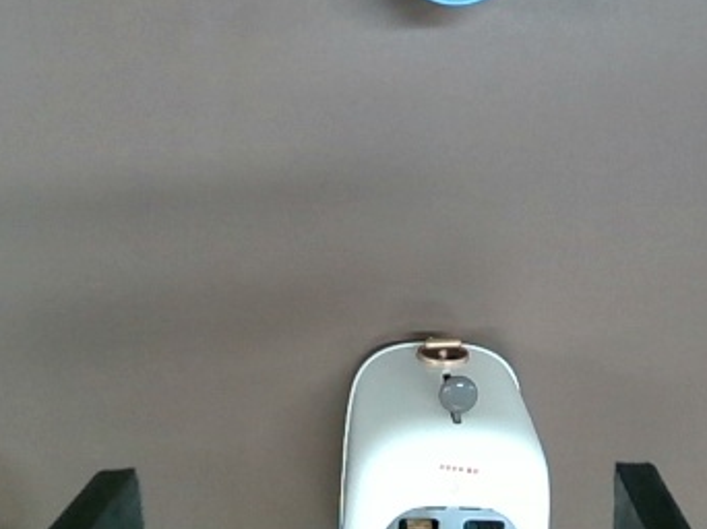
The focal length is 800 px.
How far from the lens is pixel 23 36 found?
1.980 feet

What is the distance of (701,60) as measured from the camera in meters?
0.585

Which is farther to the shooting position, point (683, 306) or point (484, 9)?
point (683, 306)

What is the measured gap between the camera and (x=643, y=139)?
23.75 inches

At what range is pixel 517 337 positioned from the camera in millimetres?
651

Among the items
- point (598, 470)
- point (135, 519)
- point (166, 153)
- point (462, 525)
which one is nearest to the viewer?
point (135, 519)

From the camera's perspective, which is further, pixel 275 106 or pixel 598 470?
pixel 598 470

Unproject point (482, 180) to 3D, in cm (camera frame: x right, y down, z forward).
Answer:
(10.1, -6.6, 61.8)

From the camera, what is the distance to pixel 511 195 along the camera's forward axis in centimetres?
62.0

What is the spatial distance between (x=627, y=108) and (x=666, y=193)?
0.076 m

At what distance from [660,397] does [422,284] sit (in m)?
0.224

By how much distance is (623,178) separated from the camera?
612mm

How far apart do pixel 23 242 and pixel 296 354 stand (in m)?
0.229

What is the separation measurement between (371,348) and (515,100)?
9.05 inches

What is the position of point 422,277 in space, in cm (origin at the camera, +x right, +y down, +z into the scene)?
(5.6, 1.0, 64.1)

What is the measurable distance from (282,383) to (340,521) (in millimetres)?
133

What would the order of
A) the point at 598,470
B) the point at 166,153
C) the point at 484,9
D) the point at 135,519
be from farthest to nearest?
the point at 598,470
the point at 166,153
the point at 484,9
the point at 135,519

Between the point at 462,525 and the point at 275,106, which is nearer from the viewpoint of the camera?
the point at 462,525

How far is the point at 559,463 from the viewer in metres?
0.680

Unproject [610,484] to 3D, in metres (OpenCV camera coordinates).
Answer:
(0.221, 0.188, 0.684)

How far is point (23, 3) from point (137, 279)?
0.734 feet

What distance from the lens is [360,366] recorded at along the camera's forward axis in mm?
663

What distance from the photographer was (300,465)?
0.689 m
